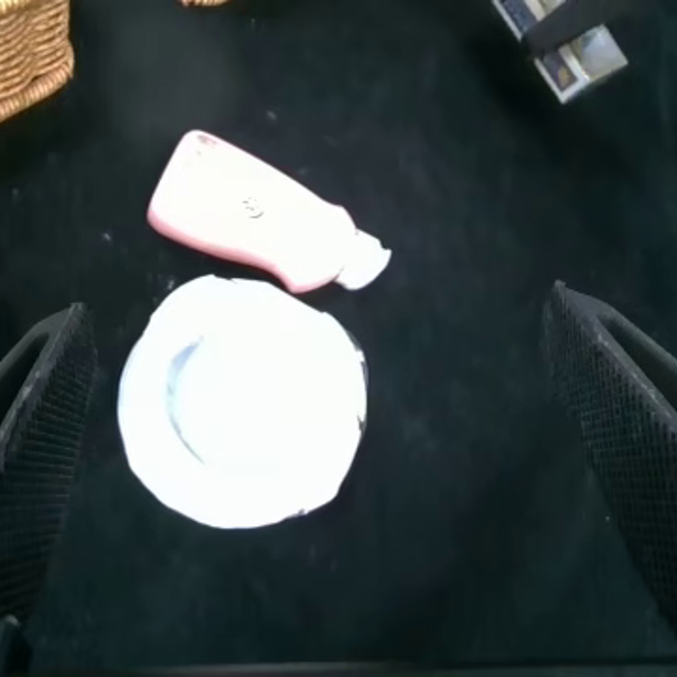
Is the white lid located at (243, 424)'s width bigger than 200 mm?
No
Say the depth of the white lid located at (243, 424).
Around 241 mm
